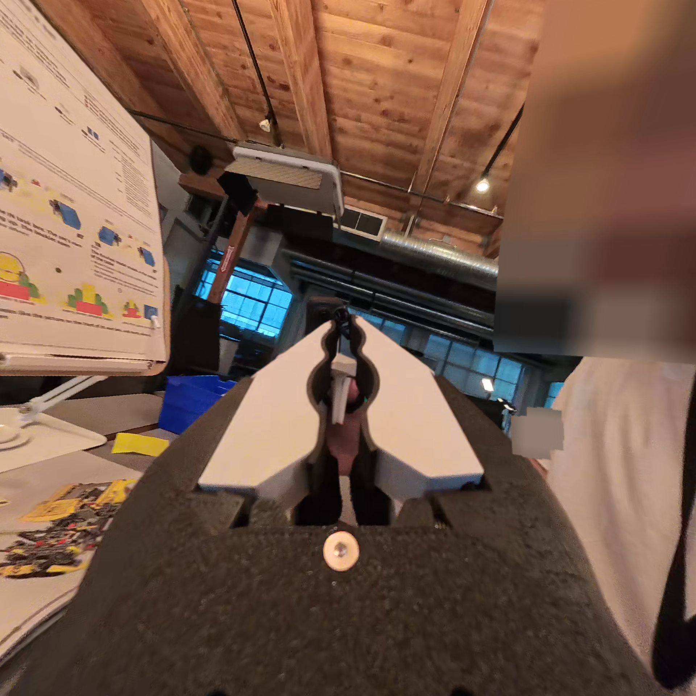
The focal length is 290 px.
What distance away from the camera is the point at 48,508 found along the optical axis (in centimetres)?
29.2

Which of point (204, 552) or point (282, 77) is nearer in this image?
point (204, 552)

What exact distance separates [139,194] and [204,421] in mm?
597

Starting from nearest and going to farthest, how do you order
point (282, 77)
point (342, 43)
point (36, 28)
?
point (36, 28) → point (342, 43) → point (282, 77)

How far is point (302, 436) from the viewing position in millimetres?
75

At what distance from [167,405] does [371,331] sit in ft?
1.974

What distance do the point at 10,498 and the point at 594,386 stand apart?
647mm

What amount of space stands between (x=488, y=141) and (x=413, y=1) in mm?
1264

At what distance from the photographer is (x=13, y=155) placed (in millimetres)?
312

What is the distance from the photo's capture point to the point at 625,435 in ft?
0.970

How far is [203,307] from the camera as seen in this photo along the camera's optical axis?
1.571 m

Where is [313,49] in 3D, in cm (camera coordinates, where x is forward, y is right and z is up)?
(245.2, -28.8, 251.0)

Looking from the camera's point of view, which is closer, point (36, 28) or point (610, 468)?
point (610, 468)

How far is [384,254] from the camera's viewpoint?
402.0cm

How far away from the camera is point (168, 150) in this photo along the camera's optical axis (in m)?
4.316

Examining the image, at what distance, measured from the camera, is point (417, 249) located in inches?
149.17

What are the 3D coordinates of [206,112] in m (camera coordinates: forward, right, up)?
(3.234, -1.572, 2.612)
